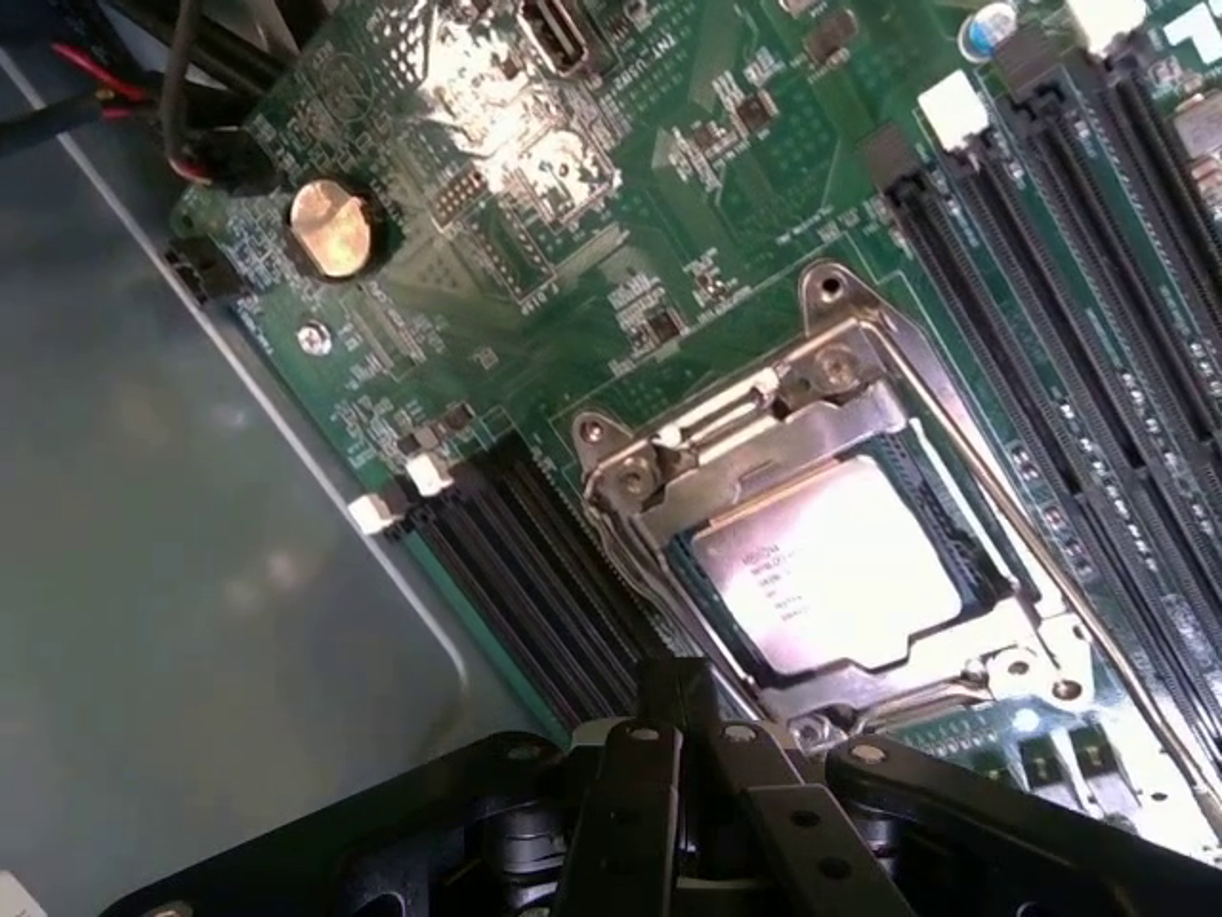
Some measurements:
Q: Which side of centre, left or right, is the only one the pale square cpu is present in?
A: right
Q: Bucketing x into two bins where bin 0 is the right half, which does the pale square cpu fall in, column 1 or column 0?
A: column 0
